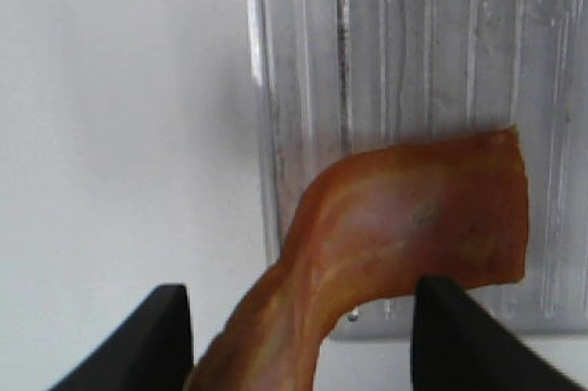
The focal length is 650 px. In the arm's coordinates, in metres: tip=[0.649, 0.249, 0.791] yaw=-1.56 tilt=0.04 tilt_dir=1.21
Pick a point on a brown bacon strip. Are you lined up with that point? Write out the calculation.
Brown bacon strip: pixel (405, 225)
Going straight down, the gripper lands at: (296, 308)
Offset right in the image ≈ 0.029 m
Offset up in the image ≈ -0.005 m, after correcting for the viewing angle (in raw pixels, the point is above the landing spot)
Image right, in the arm's axes = (cos(yaw), sin(yaw)) = (cos(-1.56), sin(-1.56)) = (0.011, -1.000)
Image up, in the arm's axes = (-sin(yaw), cos(yaw)) = (1.000, 0.011)
Move = offset right × image right + offset up × image up = 0.029 × (0.011, -1.000) + (-0.005) × (1.000, 0.011) = (-0.005, -0.029) m
New position = tip + move = (0.649, 0.249) + (-0.005, -0.029) = (0.644, 0.220) m
Length of the move = √((-0.005)² + (-0.029)²) = 0.029 m
Lined up (within 0.02 m)? 0.029 ≥ 0.02, so no
